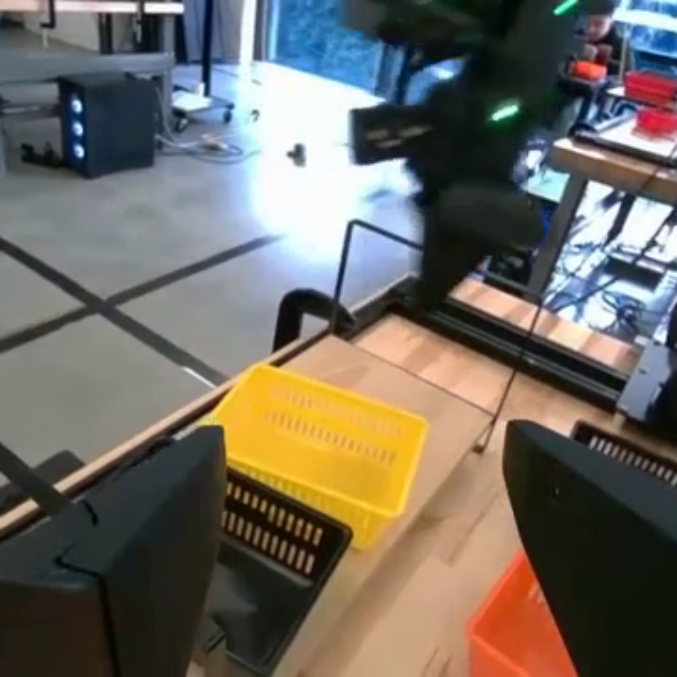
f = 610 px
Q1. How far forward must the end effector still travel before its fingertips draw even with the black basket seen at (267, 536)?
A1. 9.8 inches

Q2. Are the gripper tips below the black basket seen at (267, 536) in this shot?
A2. no

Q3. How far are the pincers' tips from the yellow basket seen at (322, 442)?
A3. 15.8 inches

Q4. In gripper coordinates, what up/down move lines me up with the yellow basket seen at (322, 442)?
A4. 7.6 inches down

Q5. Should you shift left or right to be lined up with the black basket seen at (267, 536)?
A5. left

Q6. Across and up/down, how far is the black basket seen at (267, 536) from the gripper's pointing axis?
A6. 1.5 inches left and 8.2 inches down

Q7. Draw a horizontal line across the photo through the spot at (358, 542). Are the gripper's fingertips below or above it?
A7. above

